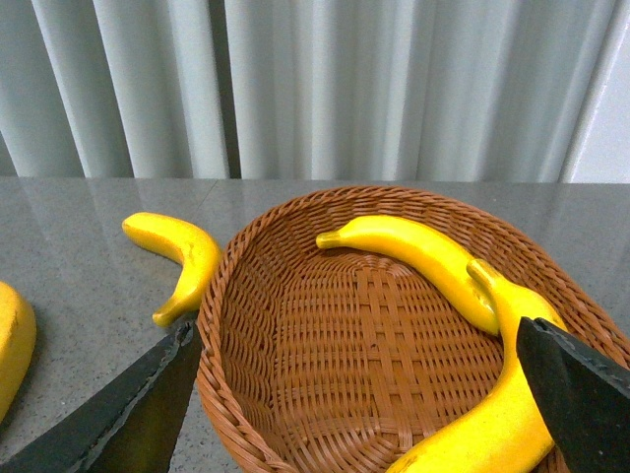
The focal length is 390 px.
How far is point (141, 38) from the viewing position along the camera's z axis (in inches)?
21.56

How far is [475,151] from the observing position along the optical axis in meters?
0.61

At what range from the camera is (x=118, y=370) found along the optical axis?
0.936ft

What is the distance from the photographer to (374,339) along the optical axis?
0.30 meters

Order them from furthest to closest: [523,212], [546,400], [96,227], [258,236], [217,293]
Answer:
[523,212] > [96,227] > [258,236] > [217,293] > [546,400]

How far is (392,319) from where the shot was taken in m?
0.32

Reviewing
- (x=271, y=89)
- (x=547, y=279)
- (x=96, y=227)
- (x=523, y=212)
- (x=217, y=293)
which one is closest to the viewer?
(x=217, y=293)

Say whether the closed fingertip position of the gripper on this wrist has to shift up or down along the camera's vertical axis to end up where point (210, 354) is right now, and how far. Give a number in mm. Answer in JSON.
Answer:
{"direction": "down", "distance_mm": 39}

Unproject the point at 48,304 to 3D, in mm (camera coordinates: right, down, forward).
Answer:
(-240, 57, 348)

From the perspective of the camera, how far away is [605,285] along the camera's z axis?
0.38 m

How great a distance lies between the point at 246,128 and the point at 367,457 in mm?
496

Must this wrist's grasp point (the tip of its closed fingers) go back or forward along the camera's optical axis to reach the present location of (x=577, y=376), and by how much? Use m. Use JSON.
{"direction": "back", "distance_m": 0.020}

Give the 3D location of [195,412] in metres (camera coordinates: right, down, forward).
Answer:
(-0.079, 0.113, 0.257)

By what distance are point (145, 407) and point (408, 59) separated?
0.57 metres

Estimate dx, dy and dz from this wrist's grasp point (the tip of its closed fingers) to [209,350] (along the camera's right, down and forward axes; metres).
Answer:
(-0.066, 0.037, 0.114)

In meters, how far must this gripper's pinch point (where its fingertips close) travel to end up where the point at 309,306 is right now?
0.23

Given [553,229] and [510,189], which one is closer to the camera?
[553,229]

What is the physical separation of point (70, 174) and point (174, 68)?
10.13 inches

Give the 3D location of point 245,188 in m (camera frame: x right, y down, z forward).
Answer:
(-0.106, -0.079, 0.590)

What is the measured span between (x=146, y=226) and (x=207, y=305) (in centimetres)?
20.3

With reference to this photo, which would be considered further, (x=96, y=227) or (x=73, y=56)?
(x=73, y=56)

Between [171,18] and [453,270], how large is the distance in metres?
0.50

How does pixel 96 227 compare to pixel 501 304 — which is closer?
pixel 501 304

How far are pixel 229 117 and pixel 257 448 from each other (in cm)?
52.9

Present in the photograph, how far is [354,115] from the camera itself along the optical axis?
0.61 m

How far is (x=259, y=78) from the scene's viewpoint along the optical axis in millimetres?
565

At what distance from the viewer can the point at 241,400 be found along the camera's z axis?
208 millimetres
